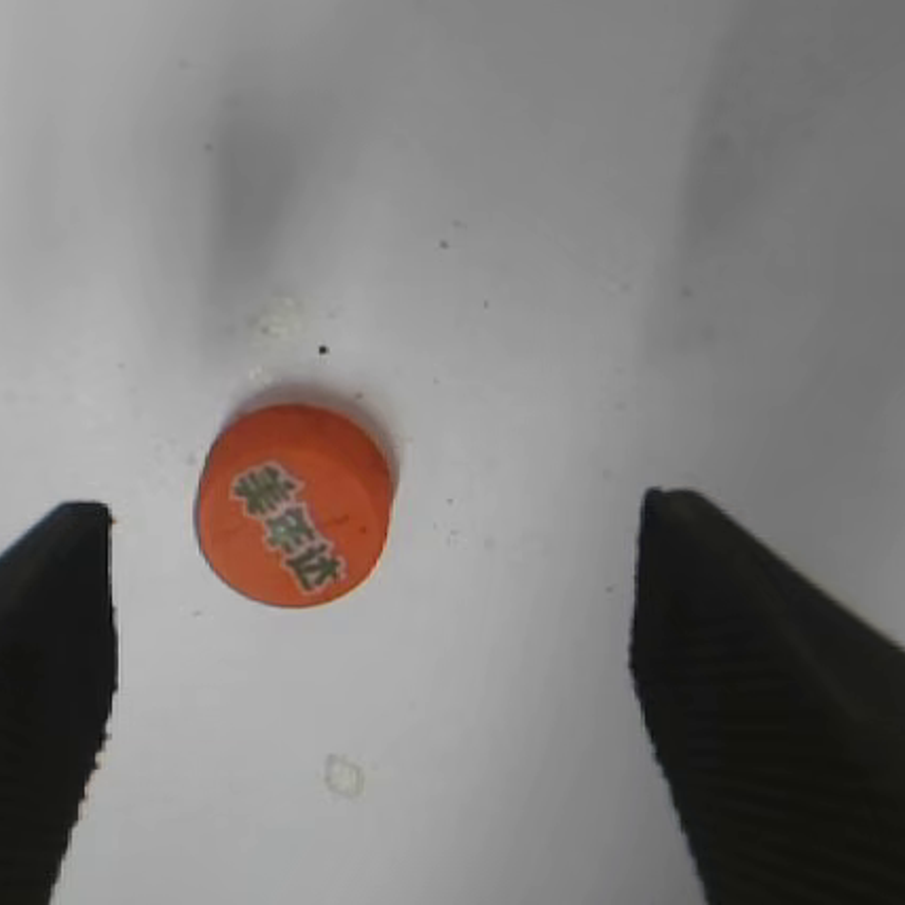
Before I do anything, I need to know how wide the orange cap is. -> 2.6 centimeters.
